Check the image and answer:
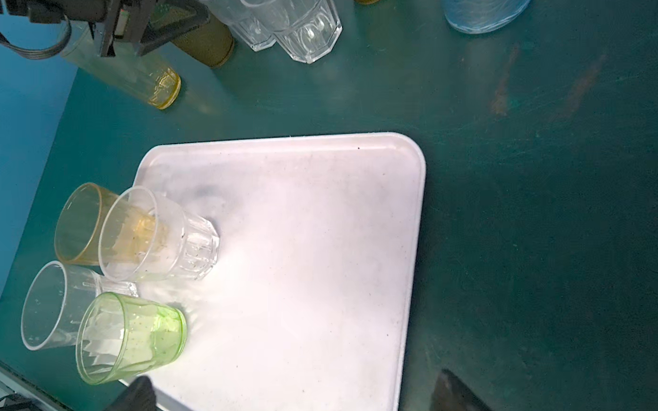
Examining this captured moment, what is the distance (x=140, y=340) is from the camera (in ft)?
0.87

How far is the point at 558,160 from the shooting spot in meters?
0.24

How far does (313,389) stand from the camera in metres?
0.26

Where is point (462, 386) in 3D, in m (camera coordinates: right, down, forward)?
(0.035, 0.046, 0.092)

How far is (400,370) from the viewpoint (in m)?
0.23

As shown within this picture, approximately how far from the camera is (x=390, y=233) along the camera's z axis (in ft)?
0.88

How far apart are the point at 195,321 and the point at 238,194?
0.444 ft

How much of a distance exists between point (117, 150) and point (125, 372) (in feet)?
1.17

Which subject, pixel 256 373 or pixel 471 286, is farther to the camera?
pixel 256 373

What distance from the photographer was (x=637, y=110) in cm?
23.3

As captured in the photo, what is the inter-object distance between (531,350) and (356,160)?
0.18 meters

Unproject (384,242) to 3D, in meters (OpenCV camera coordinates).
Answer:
(0.043, 0.028, 0.268)

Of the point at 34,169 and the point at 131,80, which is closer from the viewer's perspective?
the point at 131,80

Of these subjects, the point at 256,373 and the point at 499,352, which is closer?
the point at 499,352

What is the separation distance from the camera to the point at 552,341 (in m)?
0.21

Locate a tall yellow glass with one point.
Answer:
(134, 76)

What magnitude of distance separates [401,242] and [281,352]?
13.6cm

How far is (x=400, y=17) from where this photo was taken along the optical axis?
0.33 m
